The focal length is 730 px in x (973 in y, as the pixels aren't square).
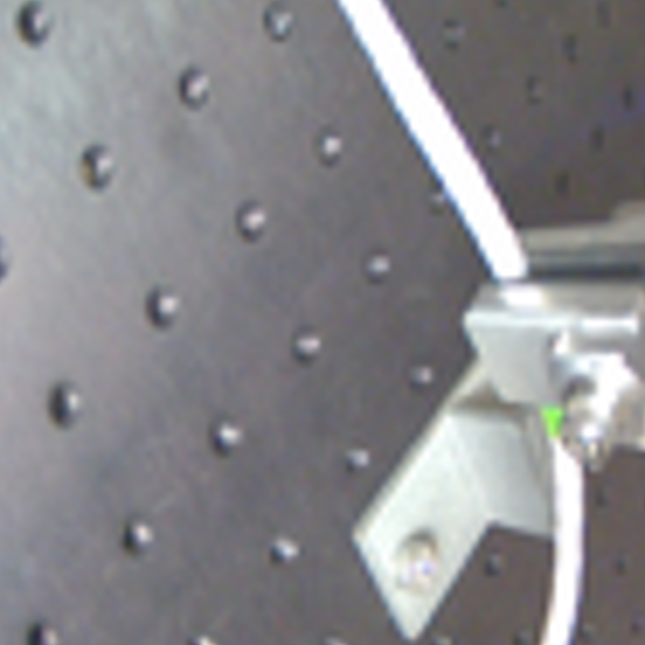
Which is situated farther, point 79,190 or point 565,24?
point 565,24

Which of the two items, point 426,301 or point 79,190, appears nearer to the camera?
point 79,190

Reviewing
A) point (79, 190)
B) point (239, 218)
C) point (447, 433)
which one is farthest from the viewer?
point (447, 433)

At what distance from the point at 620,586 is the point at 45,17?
22.5 centimetres

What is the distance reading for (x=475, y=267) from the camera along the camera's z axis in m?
0.195

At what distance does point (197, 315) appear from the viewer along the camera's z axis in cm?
14.9

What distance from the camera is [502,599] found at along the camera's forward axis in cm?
20.2

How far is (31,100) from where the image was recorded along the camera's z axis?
0.424 ft

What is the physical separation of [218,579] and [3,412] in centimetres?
5.3

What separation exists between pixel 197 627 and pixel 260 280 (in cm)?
5.8

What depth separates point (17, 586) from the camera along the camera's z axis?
0.127 m

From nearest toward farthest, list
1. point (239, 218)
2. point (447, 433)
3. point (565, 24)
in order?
point (239, 218) < point (447, 433) < point (565, 24)

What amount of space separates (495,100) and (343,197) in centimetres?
6.0

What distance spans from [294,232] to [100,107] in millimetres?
48

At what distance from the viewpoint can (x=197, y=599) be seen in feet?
0.488

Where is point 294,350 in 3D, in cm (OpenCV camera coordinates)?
(-0.6, 0.5, 16.5)

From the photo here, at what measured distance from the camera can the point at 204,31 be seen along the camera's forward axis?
0.150m

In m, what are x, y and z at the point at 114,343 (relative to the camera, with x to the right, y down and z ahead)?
(-0.041, 0.003, 0.139)

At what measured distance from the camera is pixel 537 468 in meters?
0.168

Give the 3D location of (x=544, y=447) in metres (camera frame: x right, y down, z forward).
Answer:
(0.054, 0.023, 0.169)

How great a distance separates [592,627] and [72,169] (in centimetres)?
19.8

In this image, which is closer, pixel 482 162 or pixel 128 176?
pixel 128 176

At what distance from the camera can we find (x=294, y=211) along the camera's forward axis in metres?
0.163
